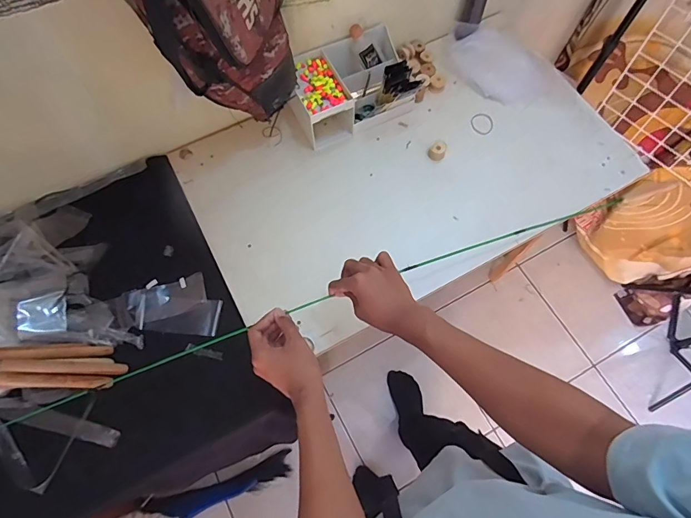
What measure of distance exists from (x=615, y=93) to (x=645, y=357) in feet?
2.738

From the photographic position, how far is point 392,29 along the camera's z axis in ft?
2.808

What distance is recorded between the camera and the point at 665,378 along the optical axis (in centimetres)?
127.4

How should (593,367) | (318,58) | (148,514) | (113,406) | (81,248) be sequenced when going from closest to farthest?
(113,406) < (81,248) < (318,58) < (148,514) < (593,367)

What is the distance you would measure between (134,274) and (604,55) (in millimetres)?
1172

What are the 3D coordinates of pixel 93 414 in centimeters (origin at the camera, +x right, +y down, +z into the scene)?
(-37.5, 23.2, 62.6)

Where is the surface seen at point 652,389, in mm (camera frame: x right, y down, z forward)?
(949, 405, 1300)

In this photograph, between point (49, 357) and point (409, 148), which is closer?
point (49, 357)

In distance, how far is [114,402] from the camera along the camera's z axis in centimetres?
64.5

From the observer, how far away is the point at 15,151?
703 millimetres

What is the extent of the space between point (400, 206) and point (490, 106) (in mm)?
291

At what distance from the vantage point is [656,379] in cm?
132.4

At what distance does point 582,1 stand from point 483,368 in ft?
3.608

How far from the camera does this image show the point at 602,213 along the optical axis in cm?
131.4

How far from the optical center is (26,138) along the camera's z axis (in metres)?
0.694

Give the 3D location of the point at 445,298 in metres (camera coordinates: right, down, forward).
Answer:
(0.337, 0.133, 1.426)

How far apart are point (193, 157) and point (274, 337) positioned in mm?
450

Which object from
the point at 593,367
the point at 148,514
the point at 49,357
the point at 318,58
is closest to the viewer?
the point at 49,357

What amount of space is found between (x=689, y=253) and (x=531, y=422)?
1.137 m

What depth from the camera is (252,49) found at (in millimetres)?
559

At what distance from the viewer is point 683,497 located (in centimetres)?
26.4

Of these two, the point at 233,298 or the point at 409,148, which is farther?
the point at 409,148

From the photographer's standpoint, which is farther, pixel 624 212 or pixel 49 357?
pixel 624 212
